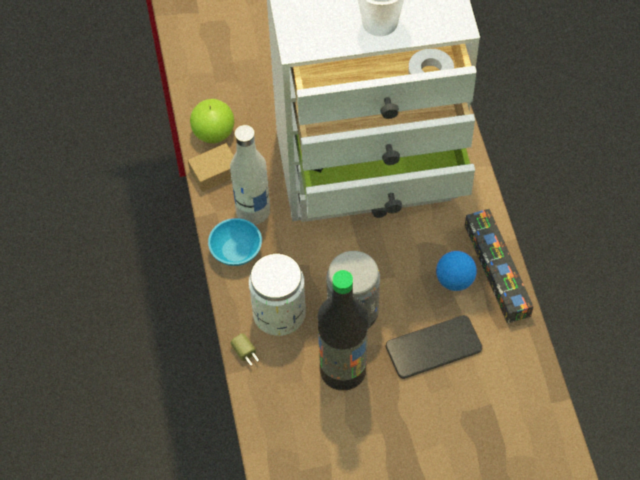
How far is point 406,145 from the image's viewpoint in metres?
2.04

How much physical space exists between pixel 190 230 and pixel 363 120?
138.9 cm

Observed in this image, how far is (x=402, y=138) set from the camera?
2.02 metres

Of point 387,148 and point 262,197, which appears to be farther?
point 262,197

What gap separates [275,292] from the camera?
2.10m

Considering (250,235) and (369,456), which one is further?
(250,235)

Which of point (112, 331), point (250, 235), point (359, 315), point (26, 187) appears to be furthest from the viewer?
point (26, 187)

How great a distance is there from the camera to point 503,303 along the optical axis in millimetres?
2198

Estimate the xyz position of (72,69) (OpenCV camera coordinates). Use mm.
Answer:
(-682, -470, 3690)

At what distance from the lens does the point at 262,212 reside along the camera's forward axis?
7.532 feet

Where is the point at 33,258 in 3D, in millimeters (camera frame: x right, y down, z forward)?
(-724, 47, 3383)

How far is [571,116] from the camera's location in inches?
141.01

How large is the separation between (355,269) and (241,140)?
0.27m

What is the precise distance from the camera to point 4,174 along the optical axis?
351.5cm

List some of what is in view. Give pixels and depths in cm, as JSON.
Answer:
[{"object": "box", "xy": [211, 167], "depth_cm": 233.9}, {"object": "phone", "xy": [433, 346], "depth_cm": 218.3}]

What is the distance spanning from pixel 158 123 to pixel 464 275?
1593 millimetres

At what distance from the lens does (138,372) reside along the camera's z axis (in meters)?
3.21

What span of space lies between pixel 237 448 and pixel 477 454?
1.12m
